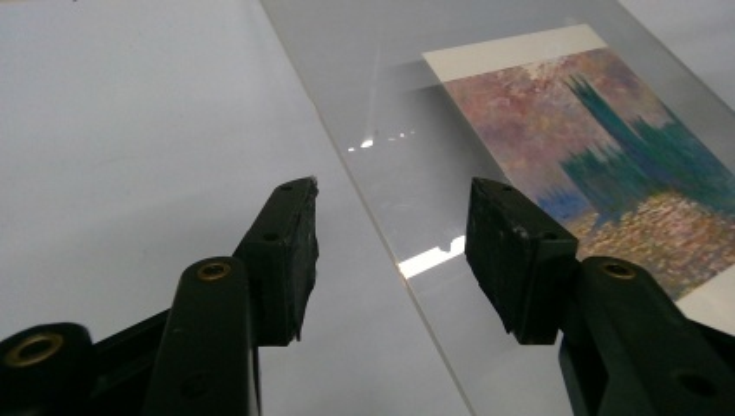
How far apart are the postcard at (609, 165) and the point at (449, 113) in real space, point to point? Tell me briefly. -> It's about 3.5 inches.
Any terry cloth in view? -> No
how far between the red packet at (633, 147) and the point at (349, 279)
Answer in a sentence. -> I can't answer that: there isn't a red packet in the photo.
